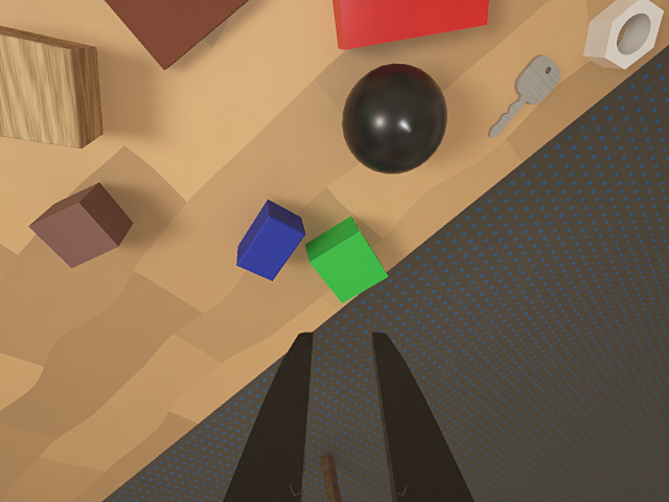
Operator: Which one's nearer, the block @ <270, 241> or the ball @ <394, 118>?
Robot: The ball.
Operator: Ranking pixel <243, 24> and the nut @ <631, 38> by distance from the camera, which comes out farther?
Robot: The nut @ <631, 38>.
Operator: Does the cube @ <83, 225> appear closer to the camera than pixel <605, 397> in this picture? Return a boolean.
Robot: True
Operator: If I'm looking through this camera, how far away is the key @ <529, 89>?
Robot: 23.0 cm.
